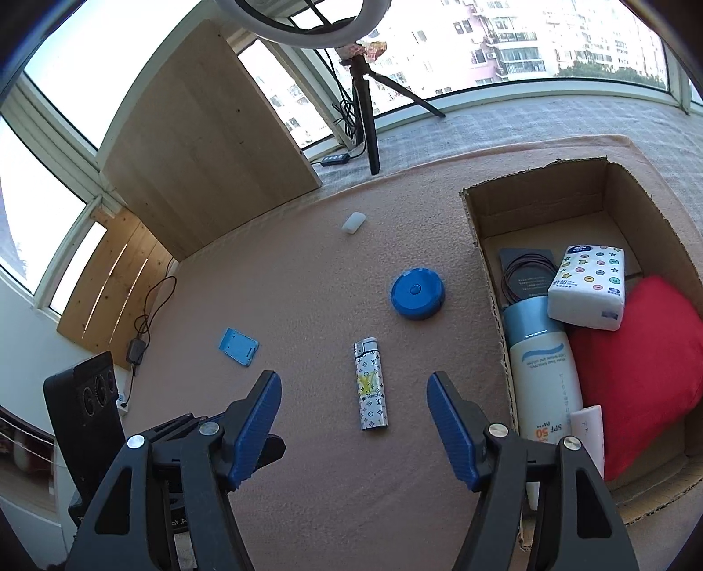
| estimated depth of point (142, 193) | 50.9 cm. |
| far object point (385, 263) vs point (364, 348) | Point (385, 263). |
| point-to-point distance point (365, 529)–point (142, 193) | 81.6 cm. |
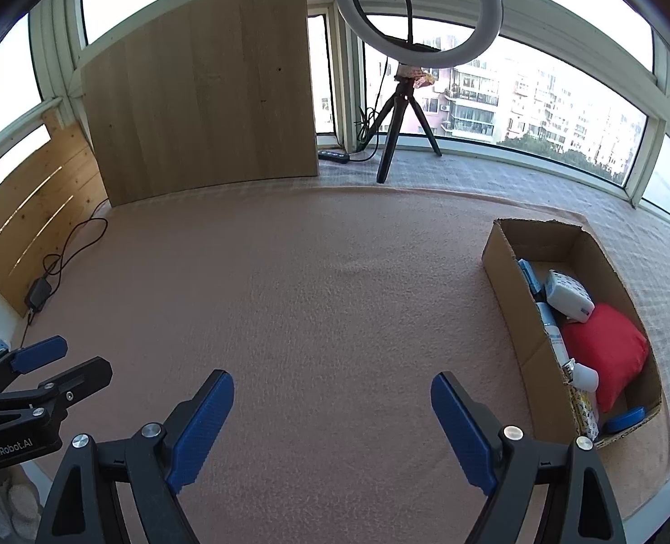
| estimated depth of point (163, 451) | 5.5 cm. |
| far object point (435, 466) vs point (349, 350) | Point (349, 350). |
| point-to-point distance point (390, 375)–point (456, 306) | 10.8 cm. |
